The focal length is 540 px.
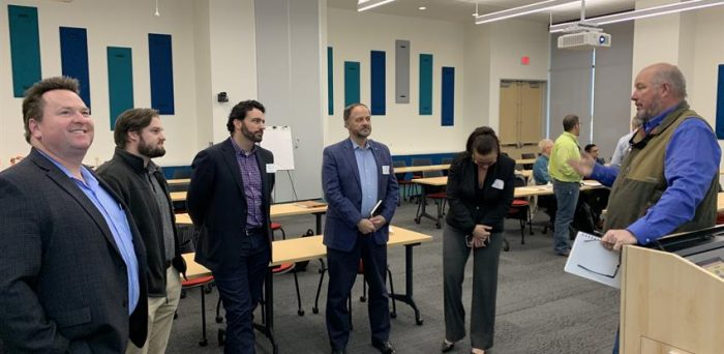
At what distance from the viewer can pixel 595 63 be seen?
10.8m

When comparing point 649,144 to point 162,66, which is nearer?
point 649,144

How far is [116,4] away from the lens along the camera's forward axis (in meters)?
7.75

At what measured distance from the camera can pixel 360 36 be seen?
394 inches

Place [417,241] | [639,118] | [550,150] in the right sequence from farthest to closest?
1. [550,150]
2. [417,241]
3. [639,118]

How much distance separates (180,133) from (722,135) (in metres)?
8.74

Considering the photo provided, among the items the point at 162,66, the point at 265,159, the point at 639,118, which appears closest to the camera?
the point at 639,118

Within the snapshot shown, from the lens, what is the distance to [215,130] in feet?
26.0

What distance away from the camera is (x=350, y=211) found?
300 centimetres

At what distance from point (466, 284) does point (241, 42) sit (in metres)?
5.01

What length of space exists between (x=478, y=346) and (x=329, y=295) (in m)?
0.94

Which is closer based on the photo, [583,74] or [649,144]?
[649,144]

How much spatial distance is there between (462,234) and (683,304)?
1.69m

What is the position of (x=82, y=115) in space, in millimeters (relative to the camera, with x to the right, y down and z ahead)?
(-825, -181, 1596)

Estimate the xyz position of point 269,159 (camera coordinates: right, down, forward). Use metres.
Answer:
(-0.54, -0.10, 3.15)

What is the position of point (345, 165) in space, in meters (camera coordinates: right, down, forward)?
(-0.09, -0.07, 3.10)

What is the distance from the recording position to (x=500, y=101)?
36.8 feet

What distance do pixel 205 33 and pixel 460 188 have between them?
5947 millimetres

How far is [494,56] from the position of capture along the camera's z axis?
10.9m

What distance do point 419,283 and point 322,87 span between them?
4.48 meters

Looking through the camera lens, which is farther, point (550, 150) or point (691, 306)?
point (550, 150)

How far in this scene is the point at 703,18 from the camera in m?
8.96

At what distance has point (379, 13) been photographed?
10.2 metres
